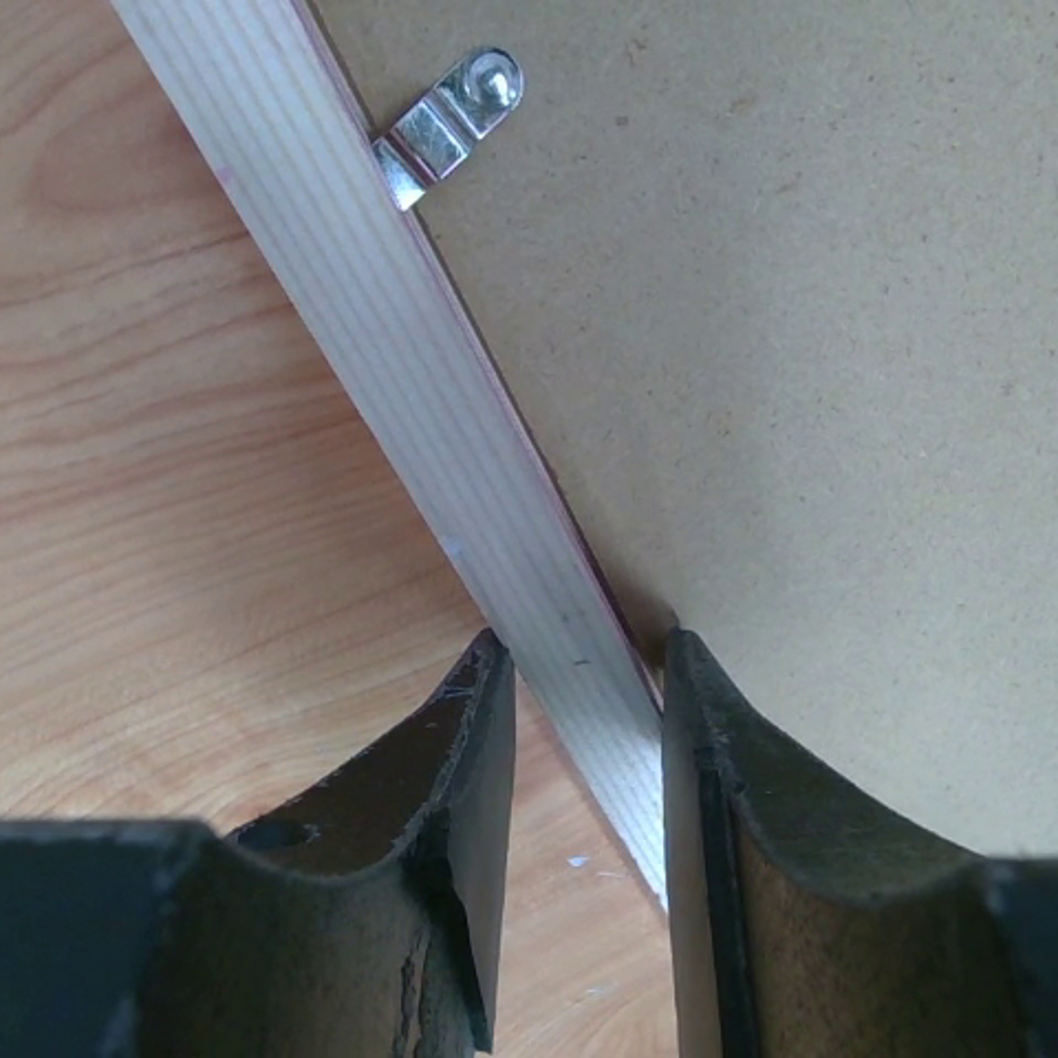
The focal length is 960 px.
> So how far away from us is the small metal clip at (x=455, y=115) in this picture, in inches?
Approximately 4 inches.
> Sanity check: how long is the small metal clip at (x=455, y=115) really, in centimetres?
Somewhere around 2 centimetres.
